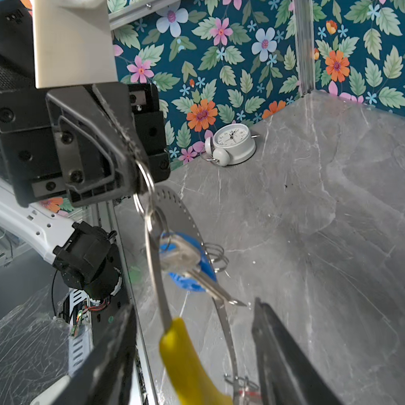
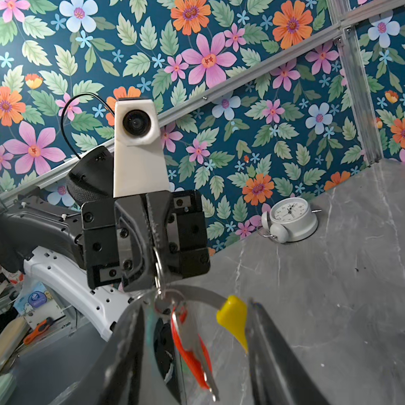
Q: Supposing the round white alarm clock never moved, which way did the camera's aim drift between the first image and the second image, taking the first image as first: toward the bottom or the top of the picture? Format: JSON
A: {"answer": "the top"}
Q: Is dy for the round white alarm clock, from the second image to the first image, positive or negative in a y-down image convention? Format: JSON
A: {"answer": "negative"}
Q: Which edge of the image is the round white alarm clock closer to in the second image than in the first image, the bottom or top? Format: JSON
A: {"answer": "bottom"}
